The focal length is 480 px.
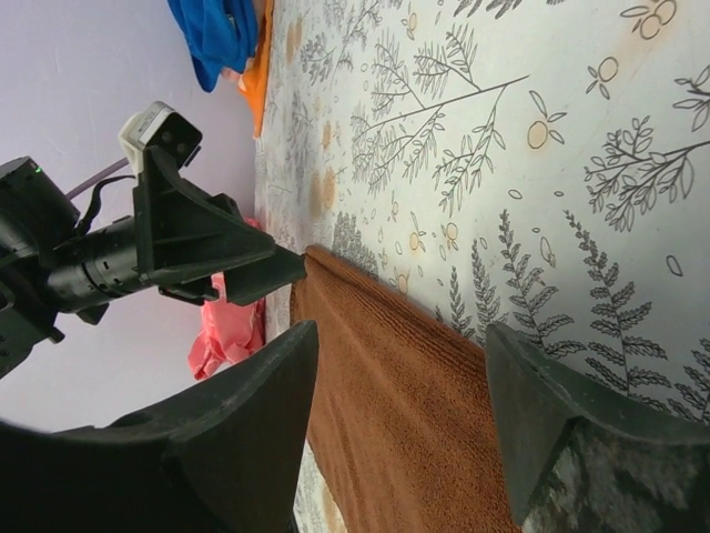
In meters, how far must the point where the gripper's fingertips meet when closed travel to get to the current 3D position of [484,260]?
0.04

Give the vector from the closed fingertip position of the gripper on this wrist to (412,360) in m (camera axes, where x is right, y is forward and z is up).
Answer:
(0.010, 0.049, -0.020)

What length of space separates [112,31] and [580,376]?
2.514 feet

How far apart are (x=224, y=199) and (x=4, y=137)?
1.428 ft

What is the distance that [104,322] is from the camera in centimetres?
78.3

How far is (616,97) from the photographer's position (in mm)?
108

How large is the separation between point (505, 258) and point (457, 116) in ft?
0.20

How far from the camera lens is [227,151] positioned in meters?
0.76

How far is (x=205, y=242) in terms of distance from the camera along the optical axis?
1.110 ft

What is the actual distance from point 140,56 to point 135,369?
0.48m

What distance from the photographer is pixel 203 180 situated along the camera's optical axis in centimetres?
76.3

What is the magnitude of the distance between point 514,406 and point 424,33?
0.529ft

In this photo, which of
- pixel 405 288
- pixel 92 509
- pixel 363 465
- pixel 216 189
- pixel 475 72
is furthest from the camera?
pixel 216 189

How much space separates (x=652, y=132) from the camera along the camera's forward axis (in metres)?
0.10

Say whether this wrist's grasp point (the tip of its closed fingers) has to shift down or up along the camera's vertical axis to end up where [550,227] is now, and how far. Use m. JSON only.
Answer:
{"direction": "up", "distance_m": 0.030}

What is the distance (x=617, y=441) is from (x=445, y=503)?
0.424 ft

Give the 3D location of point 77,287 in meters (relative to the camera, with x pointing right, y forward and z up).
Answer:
(-0.210, 0.387, -0.016)

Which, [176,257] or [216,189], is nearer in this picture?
[176,257]

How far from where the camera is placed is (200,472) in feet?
0.22

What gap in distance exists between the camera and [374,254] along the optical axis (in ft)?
0.87

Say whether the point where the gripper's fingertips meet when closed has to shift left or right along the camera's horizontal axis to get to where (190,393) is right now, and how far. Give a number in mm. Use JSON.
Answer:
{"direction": "left", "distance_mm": 45}

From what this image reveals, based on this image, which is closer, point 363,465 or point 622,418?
point 622,418

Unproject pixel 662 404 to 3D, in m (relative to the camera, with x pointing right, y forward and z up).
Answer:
(0.067, 0.097, -0.030)

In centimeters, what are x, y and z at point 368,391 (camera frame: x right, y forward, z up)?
(0.7, 23.9, -6.2)

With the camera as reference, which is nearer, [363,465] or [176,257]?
[363,465]

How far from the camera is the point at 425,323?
19.9 centimetres

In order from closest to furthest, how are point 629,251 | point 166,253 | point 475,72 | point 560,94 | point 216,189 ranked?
point 629,251, point 560,94, point 475,72, point 166,253, point 216,189
